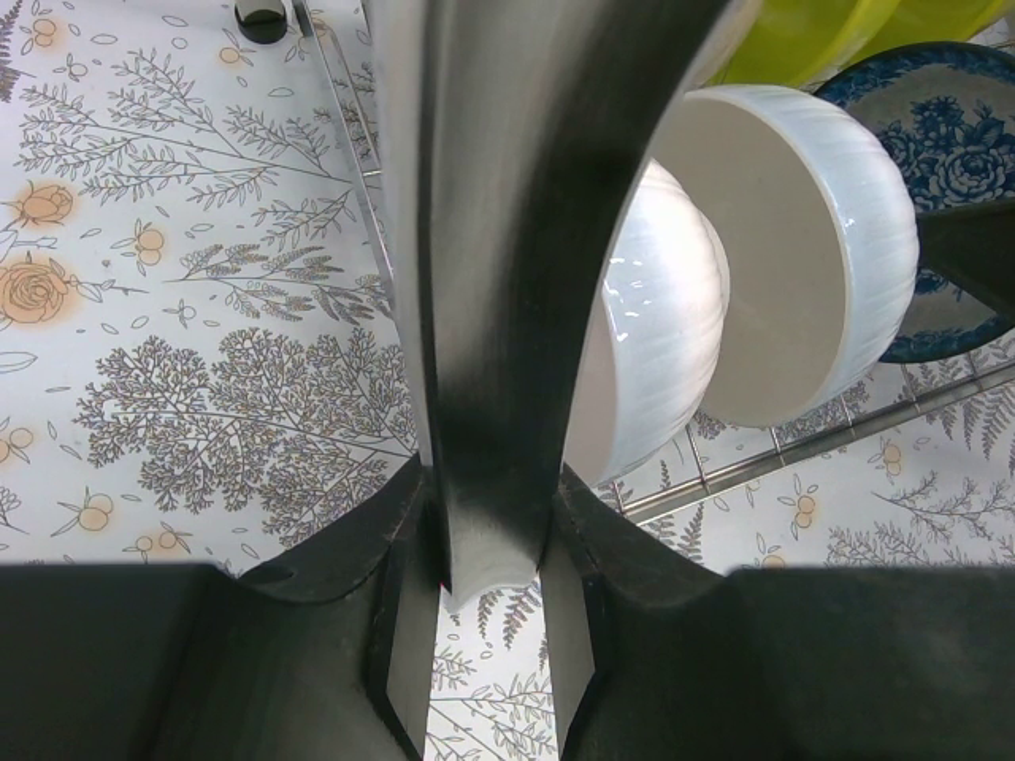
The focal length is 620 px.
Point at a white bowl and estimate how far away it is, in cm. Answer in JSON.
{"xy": [801, 194], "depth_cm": 17.2}
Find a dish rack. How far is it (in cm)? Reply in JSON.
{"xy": [977, 376], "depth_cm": 34.9}
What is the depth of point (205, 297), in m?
0.273
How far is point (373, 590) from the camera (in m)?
0.070
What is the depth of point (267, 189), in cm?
28.6
